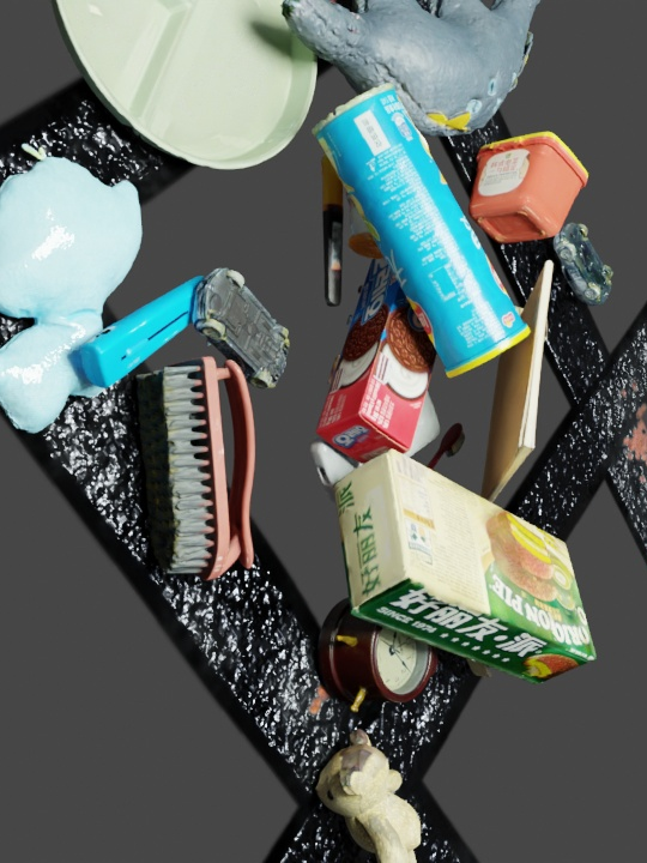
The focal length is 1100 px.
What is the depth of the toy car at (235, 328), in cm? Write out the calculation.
Opposite edges: (199, 283), (285, 369)
Real span parallel to the image plane ≈ 8.6 cm
Span in the image = √((285 − 199)² + (369 − 283)²) = 122 px
Depth = focal length × real span ÷ span in the image = 1100 × 8.6 ÷ 122 = 77.5 cm
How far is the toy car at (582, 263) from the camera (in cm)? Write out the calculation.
Opposite edges: (561, 228), (605, 301)
Real span parallel to the image plane ≈ 8.7 cm
Span in the image = √((605 − 561)² + (301 − 228)²) = 85 px
Depth = focal length × real span ÷ span in the image = 1100 × 8.7 ÷ 85 = 112.6 cm
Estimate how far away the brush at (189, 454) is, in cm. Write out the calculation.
Opposite edges: (190, 361), (214, 579)
Real span parallel to the image plane ≈ 14.6 cm
Span in the image = √((214 − 190)² + (579 − 361)²) = 219 px
Depth = focal length × real span ÷ span in the image = 1100 × 14.6 ÷ 219 = 73.3 cm
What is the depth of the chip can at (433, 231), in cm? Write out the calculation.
Opposite edges: (348, 102), (492, 359)
Real span parallel to the image plane ≈ 22.0 cm
Span in the image = √((492 − 348)² + (359 − 102)²) = 295 px
Depth = focal length × real span ÷ span in the image = 1100 × 22.0 ÷ 295 = 82.0 cm
